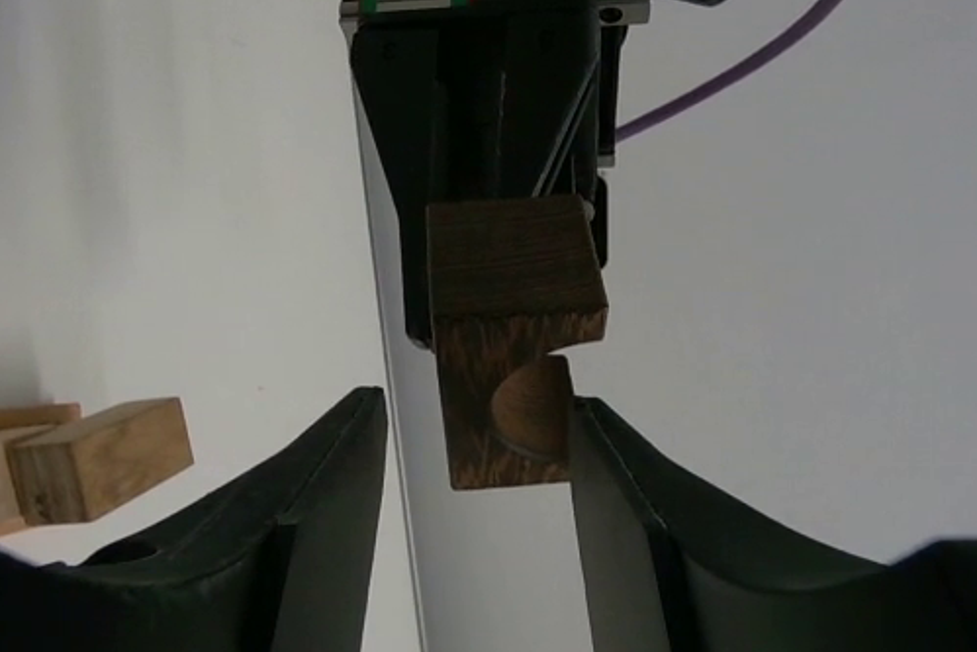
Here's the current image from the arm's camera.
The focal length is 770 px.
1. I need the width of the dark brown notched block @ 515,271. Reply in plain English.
The dark brown notched block @ 515,271 measures 1.2 inches across.
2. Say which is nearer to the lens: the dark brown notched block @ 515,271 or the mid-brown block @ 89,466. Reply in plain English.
In the depth comparison of the dark brown notched block @ 515,271 and the mid-brown block @ 89,466, the closer one is the dark brown notched block.
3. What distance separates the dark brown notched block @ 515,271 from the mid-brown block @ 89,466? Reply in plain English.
A string stretched from the dark brown notched block @ 515,271 to the mid-brown block @ 89,466 would measure 7.9 inches.
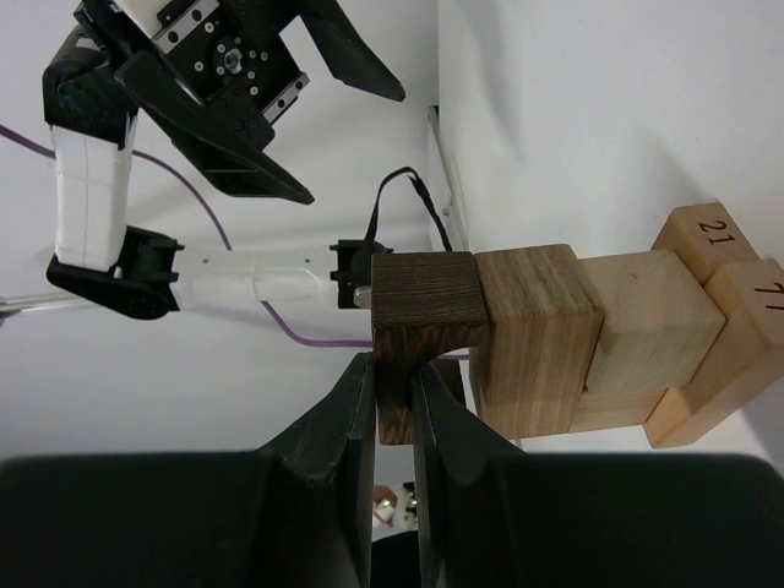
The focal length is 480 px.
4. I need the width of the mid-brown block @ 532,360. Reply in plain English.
The mid-brown block @ 532,360 measures 1.2 inches across.
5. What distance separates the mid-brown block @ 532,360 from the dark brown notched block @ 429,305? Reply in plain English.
A string stretched from the mid-brown block @ 532,360 to the dark brown notched block @ 429,305 would measure 1.3 inches.
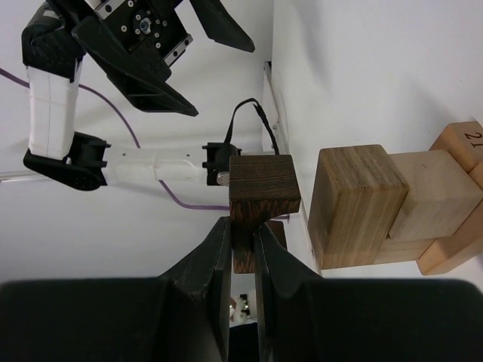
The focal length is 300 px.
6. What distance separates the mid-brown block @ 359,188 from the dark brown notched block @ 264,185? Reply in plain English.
A string stretched from the mid-brown block @ 359,188 to the dark brown notched block @ 264,185 would measure 1.5 inches.
